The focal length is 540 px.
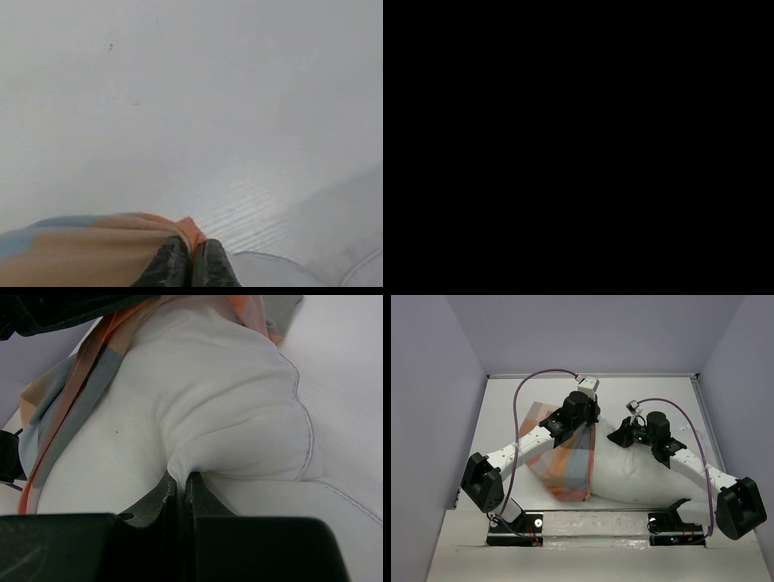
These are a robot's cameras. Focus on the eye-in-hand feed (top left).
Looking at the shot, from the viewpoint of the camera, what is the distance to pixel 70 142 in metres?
0.386

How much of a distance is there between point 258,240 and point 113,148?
0.406ft

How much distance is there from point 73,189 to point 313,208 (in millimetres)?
177

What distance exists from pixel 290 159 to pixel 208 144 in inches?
2.57

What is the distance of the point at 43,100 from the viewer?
394 millimetres

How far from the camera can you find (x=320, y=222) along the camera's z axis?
15.82 inches

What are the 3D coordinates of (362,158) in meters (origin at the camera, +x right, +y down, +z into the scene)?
(0.139, 0.012, 0.430)

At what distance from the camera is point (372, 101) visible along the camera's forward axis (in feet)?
1.485

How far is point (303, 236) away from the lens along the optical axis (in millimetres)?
395

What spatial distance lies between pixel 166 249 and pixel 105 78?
29.6 cm

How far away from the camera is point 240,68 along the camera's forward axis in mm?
438

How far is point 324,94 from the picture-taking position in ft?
1.460

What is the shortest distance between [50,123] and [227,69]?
0.473 ft

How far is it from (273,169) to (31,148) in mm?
177

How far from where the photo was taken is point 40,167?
0.375 meters

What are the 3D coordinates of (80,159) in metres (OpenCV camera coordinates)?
(-0.077, 0.012, 0.383)

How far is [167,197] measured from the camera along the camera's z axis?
38.5 centimetres

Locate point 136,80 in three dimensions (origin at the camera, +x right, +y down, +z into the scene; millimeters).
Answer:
(-41, -47, 415)
